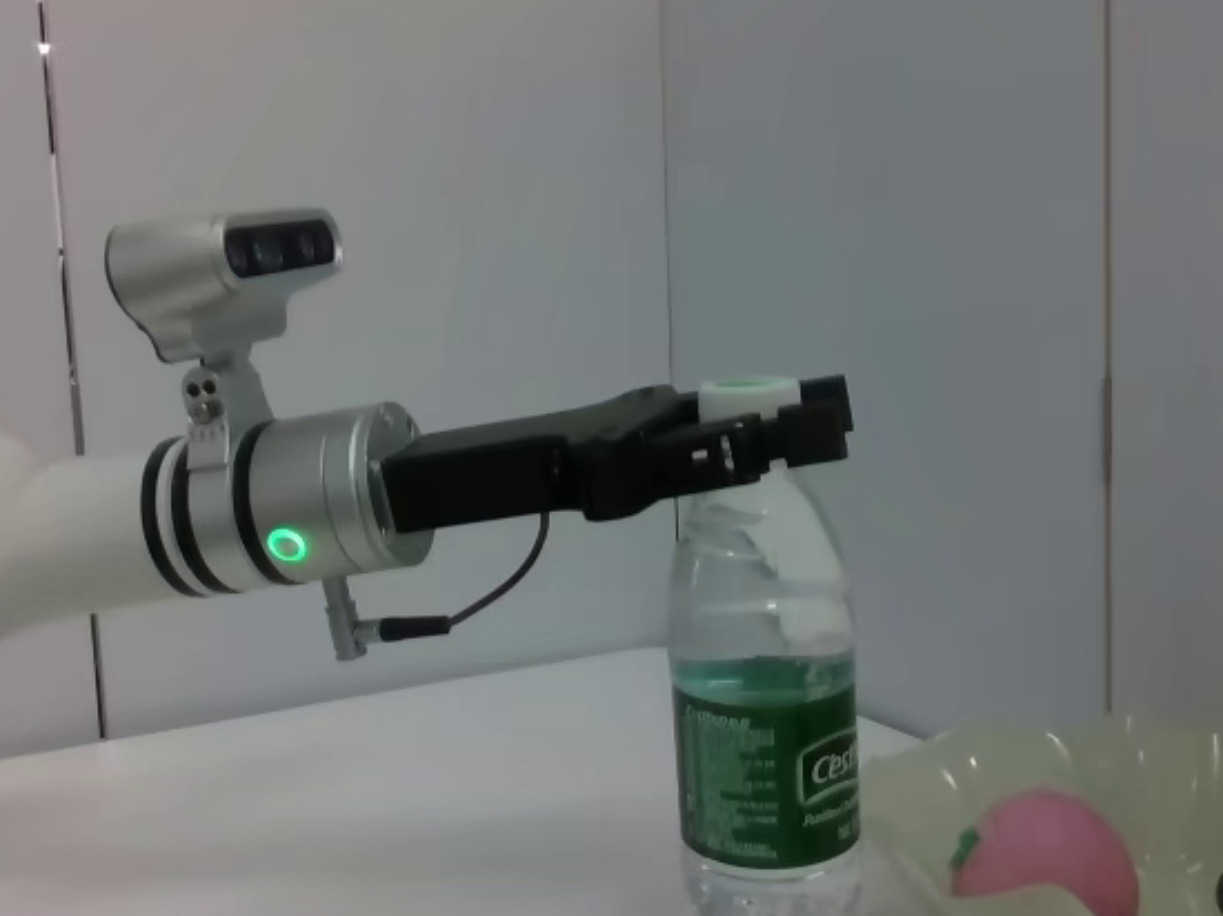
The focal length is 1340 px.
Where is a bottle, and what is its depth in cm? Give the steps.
Pixel: (763, 632)
Edge pixels: (674, 708), (854, 700)
Size in the image = sqrt((854 - 674)^2 + (708 - 700)^2) = 180 px
Physical size: about 5.7 cm
Depth = focal length * physical size / size in the image = 1340 * 5.7 / 180 = 42.4 cm
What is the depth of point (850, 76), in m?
0.763
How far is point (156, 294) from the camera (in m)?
0.451
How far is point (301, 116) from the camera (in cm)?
83.5
